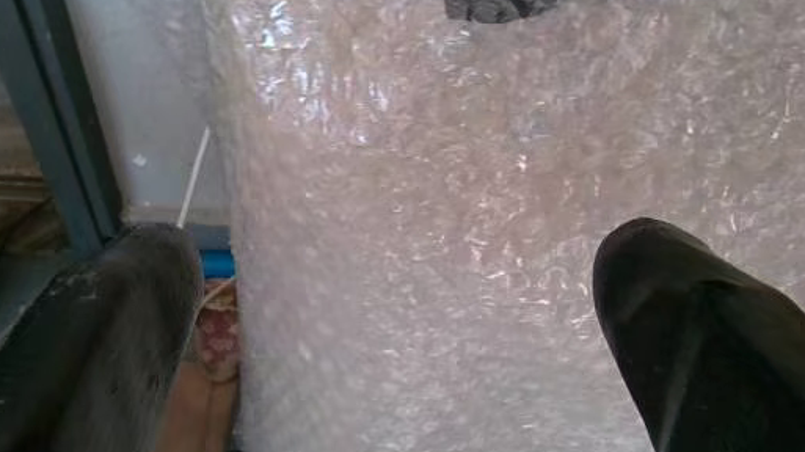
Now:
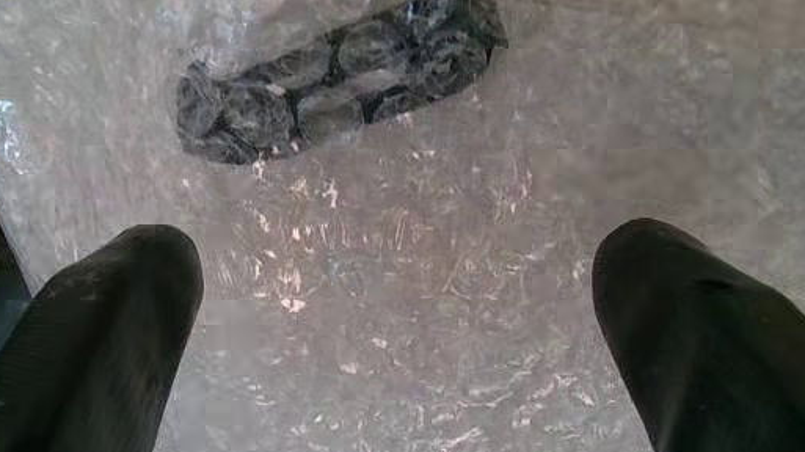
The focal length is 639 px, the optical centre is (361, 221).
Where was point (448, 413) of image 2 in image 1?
hidden
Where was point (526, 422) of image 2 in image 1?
hidden
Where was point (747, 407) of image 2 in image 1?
on the gripper
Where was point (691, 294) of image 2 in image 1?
on the gripper
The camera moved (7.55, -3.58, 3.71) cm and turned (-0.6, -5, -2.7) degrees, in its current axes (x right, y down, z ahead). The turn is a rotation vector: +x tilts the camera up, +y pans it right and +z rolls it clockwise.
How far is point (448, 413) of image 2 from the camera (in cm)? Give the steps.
In image 1: hidden, so can't triangulate
Depth by eye ≈ 15.1 cm
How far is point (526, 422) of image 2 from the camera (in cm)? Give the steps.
In image 1: hidden, so can't triangulate
Depth by eye ≈ 14.7 cm
